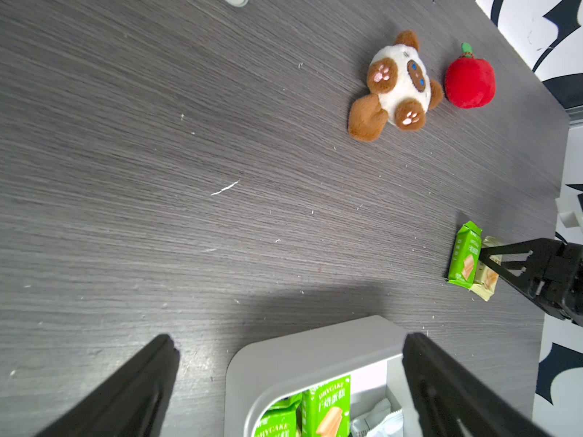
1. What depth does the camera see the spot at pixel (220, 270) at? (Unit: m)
It's roughly 0.192m from the lens.
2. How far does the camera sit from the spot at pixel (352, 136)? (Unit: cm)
About 24.6cm.
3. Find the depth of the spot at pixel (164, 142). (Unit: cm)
Its depth is about 16.8cm.
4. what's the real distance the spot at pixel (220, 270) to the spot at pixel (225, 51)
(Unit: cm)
Just about 16.0cm.
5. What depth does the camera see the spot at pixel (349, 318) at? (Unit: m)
Maybe 0.260m.
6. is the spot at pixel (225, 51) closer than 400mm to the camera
Yep
